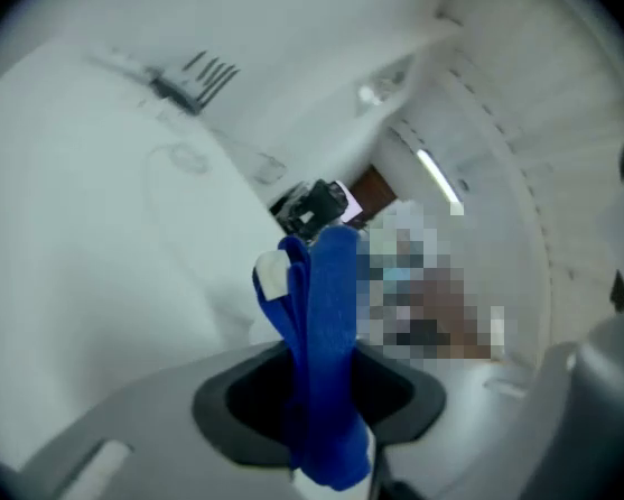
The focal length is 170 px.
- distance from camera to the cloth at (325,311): 8 centimeters
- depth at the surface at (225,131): 71 centimeters
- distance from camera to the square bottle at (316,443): no square bottle visible
